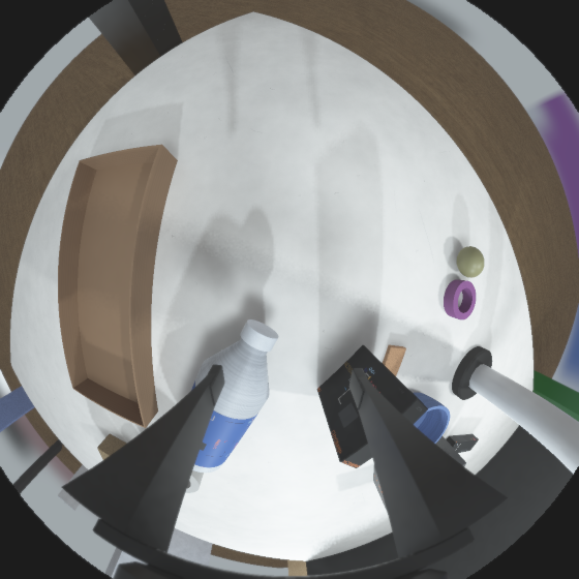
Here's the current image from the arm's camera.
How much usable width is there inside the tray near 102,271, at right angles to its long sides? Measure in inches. 5.6
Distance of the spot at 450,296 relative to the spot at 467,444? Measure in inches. 14.1
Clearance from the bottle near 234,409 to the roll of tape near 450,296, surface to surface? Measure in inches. 8.2
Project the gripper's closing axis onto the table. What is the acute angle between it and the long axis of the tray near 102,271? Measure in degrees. 82
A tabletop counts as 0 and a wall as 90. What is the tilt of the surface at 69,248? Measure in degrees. 90
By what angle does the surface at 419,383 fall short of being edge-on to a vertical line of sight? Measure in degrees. 90
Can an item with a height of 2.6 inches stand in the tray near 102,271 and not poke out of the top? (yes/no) No
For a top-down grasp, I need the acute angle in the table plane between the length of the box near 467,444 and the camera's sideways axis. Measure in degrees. 23
